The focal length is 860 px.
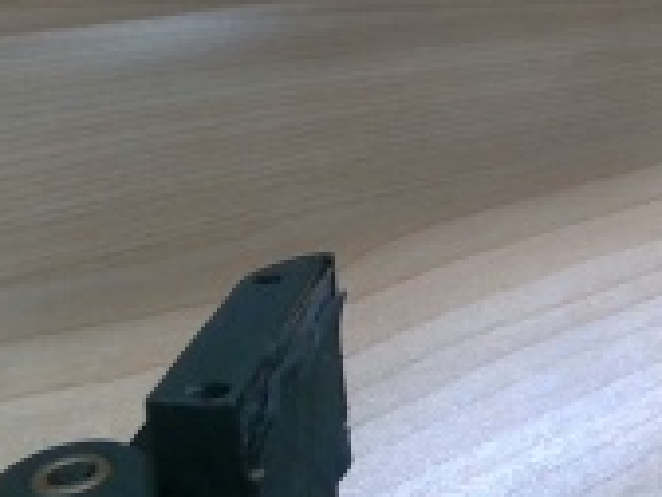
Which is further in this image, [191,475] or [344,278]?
[344,278]

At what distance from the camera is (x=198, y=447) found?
78 millimetres

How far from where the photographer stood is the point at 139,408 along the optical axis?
0.162m

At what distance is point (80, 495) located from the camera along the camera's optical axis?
74 millimetres

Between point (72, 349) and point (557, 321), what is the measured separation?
9.6cm

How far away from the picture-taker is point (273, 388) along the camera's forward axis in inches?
3.28

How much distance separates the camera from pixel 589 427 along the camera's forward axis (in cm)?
16.3

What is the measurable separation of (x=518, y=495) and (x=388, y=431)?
0.027m

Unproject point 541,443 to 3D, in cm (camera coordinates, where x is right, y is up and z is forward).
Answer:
(4.1, -3.8, 16.0)

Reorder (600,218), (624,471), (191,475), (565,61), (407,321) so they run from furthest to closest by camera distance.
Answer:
(565,61) > (600,218) > (407,321) > (624,471) > (191,475)

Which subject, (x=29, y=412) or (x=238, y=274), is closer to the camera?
(x=29, y=412)

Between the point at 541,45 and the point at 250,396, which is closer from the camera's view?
the point at 250,396

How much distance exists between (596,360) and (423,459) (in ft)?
0.148

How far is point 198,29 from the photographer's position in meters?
0.232

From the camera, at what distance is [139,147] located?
0.203 meters

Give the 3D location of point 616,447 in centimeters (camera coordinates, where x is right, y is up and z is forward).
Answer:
(5.7, -3.9, 16.1)

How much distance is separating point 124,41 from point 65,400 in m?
0.100

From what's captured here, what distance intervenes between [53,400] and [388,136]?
0.321ft

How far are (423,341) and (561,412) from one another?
0.032m

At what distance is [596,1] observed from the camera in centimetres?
26.1

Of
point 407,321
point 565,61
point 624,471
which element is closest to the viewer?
point 624,471

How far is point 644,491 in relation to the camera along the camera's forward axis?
15.4cm

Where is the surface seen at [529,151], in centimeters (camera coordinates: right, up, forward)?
(5.1, 2.5, 21.4)
